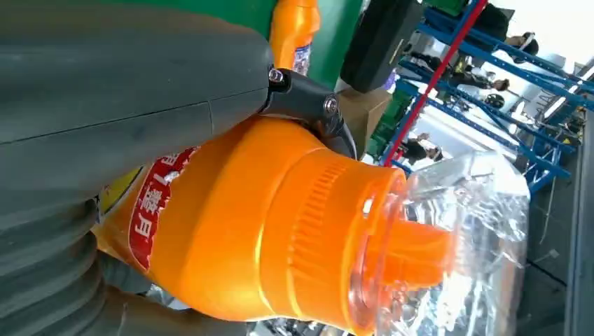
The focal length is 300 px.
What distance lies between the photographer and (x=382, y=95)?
0.927 m

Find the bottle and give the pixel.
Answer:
(280, 231)

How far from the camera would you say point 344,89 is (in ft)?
2.929
